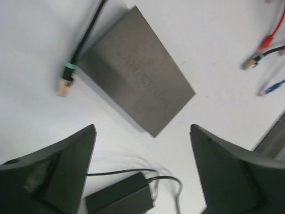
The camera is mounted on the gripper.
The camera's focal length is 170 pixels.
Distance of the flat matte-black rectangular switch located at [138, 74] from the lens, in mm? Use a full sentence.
The estimated depth of the flat matte-black rectangular switch located at [138, 74] from the camera is 233mm.
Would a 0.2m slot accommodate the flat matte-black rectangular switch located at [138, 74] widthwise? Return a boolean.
true
